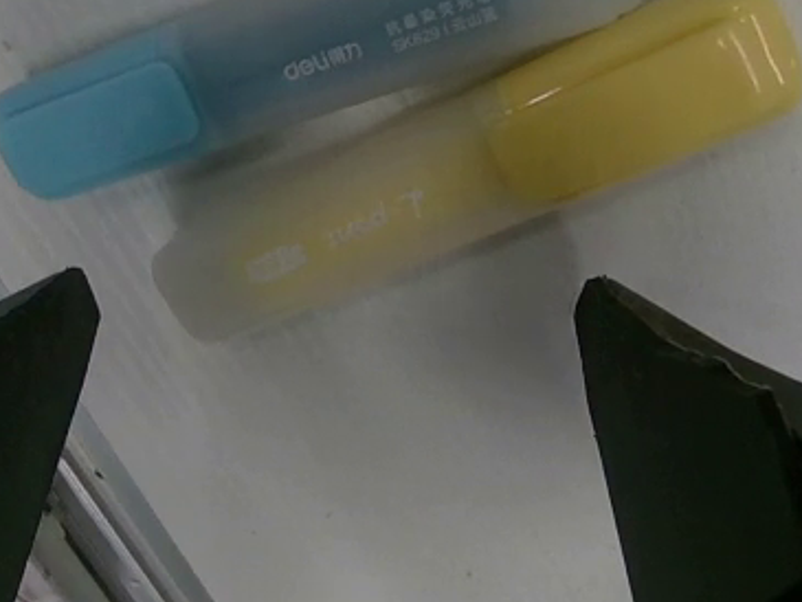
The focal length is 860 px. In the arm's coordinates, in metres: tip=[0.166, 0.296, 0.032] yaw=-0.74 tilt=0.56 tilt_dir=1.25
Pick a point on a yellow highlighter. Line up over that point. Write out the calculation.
Yellow highlighter: at (699, 67)
Spot straight below the gripper: (342, 281)
Gap right in the image ≈ 0.055 m
Gap up in the image ≈ 0.044 m
Image right, in the arm's axes = (cos(yaw), sin(yaw)) = (cos(-0.74), sin(-0.74)) = (0.738, -0.674)
Image up, in the arm's axes = (-sin(yaw), cos(yaw)) = (0.674, 0.738)
Move = gap right × image right + gap up × image up = 0.055 × (0.738, -0.674) + 0.044 × (0.674, 0.738) = (0.070, -0.005) m
Target = tip + move = (0.166, 0.296) + (0.070, -0.005) = (0.236, 0.291) m
Length of the move = √(0.070² + (-0.005)²) = 0.070 m
Lined up before moving (within 0.02 m)? 0.070 ≥ 0.02, so no
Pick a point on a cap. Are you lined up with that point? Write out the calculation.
Cap: at (113, 115)
Spot straight below the gripper: (342, 281)
Gap right in the image ≈ -0.039 m
Gap up in the image ≈ 0.029 m
Image right, in the arm's axes = (cos(yaw), sin(yaw)) = (cos(-0.74), sin(-0.74)) = (0.738, -0.674)
Image up, in the arm's axes = (-sin(yaw), cos(yaw)) = (0.674, 0.738)
Move = gap right × image right + gap up × image up = -0.039 × (0.738, -0.674) + 0.029 × (0.674, 0.738) = (-0.009, 0.048) m
Target = tip + move = (0.166, 0.296) + (-0.009, 0.048) = (0.157, 0.344) m
Length of the move = √((-0.009)² + 0.048²) = 0.049 m
Lined up (within 0.02 m)? 0.049 ≥ 0.02, so no
